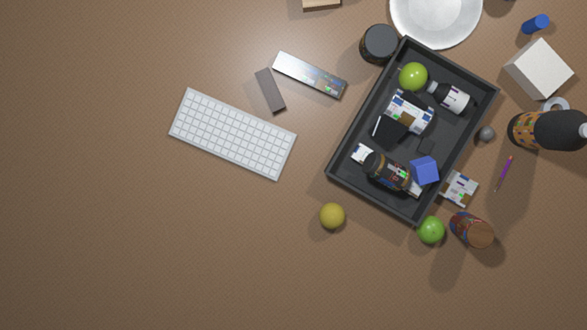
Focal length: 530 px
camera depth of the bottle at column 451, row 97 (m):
1.26
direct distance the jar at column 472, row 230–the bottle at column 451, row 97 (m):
0.32
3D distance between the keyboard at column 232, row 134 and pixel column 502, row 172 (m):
0.68
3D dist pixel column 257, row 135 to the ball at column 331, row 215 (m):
0.27
